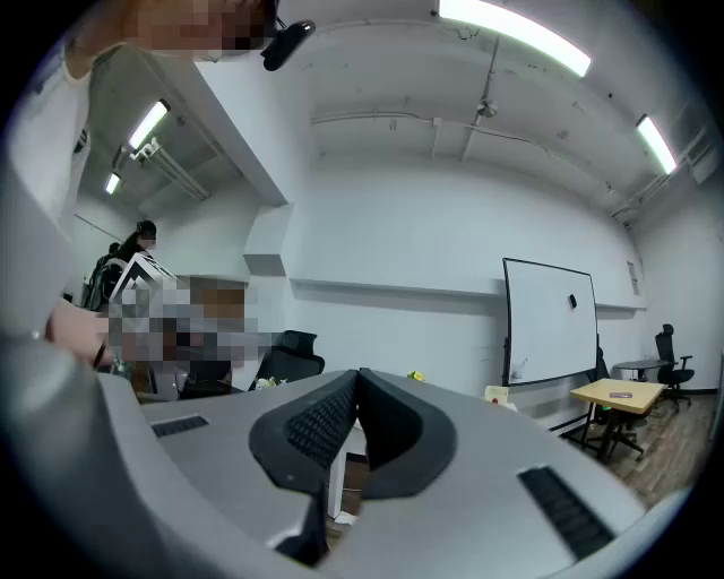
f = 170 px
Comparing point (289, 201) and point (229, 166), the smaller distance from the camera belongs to point (289, 201).
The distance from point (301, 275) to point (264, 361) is 0.74 m.
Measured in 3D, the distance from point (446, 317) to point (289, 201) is 1.73 m.
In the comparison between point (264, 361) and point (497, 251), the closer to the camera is point (264, 361).
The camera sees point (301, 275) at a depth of 1.39 m.
